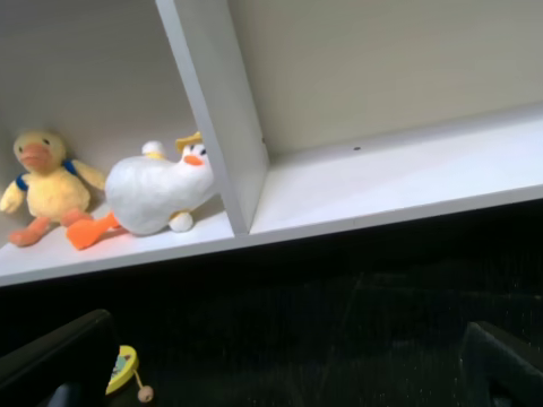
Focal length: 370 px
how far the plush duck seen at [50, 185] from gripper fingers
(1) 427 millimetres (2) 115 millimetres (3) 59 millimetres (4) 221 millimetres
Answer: (1)
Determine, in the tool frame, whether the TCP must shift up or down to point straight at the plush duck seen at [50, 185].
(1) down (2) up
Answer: (1)
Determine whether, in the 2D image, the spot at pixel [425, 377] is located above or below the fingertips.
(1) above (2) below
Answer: (2)
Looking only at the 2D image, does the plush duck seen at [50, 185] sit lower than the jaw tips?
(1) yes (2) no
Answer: (2)
